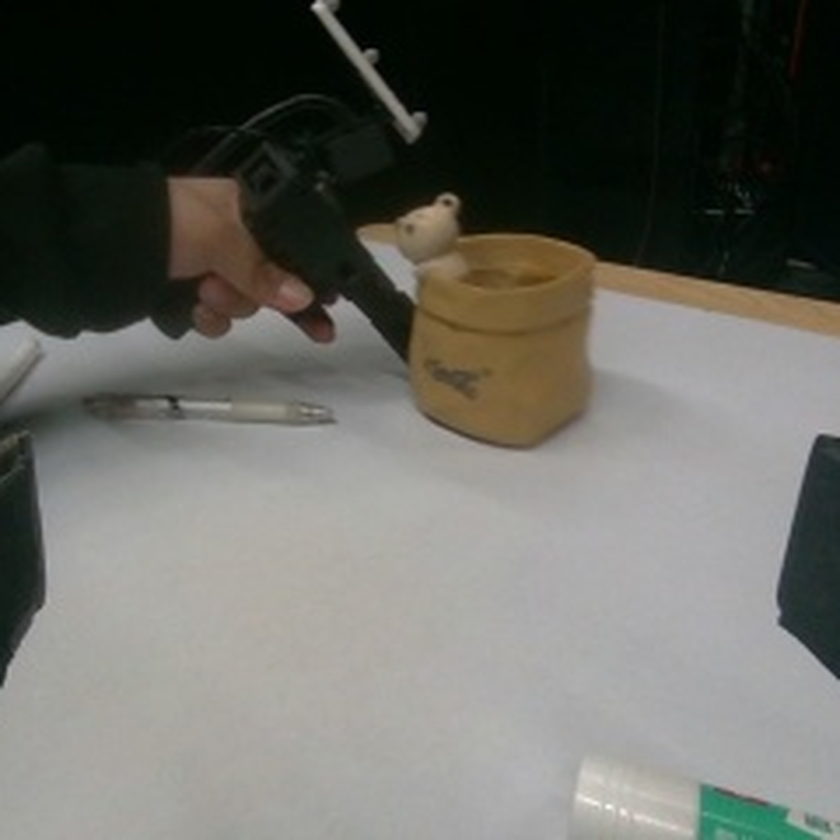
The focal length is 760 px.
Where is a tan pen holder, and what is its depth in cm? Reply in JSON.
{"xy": [498, 341], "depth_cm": 32.2}
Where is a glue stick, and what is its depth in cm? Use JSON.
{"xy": [638, 803], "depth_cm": 16.6}
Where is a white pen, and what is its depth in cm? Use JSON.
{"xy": [117, 407], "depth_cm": 42.2}
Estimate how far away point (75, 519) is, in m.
0.339
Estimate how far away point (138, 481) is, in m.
0.360
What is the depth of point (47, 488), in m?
0.364
